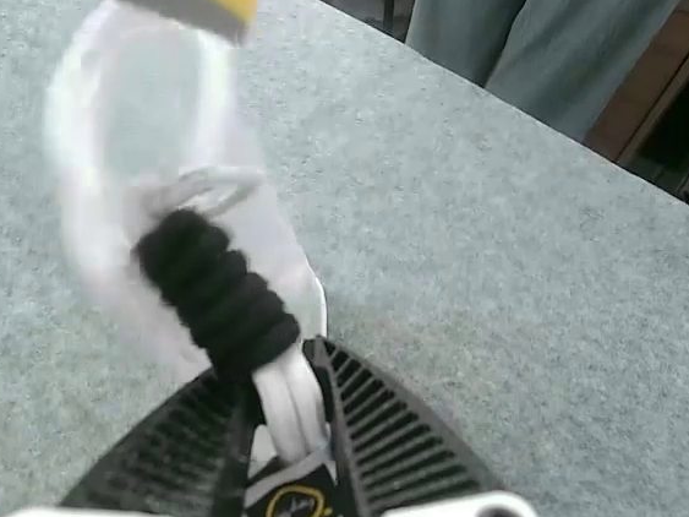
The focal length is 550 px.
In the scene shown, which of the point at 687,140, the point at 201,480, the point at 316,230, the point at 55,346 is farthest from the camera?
the point at 687,140

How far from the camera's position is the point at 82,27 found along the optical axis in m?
0.469

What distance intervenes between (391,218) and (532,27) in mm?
525

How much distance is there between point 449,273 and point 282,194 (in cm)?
12.8

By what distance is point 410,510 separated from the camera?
80mm

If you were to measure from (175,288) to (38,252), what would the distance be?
0.892ft

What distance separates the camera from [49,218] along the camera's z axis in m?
0.354

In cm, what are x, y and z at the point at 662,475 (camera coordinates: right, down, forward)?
(17.4, 11.9, 31.0)

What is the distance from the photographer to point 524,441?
31.0 centimetres

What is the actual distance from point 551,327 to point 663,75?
1115mm

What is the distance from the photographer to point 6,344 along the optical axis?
300 millimetres

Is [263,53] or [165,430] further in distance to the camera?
[263,53]

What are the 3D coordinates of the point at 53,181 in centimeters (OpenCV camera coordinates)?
(-19.7, -5.2, 37.2)

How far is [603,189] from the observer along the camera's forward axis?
43.8cm

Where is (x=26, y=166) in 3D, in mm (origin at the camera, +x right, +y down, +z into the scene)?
(-219, -63, 378)

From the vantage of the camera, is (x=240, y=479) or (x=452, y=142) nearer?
(x=240, y=479)

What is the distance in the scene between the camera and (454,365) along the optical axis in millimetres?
331

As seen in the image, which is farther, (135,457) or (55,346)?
(55,346)

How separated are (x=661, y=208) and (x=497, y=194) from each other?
12.9cm

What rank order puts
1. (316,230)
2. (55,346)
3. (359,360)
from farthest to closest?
(316,230)
(55,346)
(359,360)

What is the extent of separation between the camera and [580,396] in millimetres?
332

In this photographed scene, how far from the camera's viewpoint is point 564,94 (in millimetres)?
798

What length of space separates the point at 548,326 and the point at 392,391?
27.6 centimetres
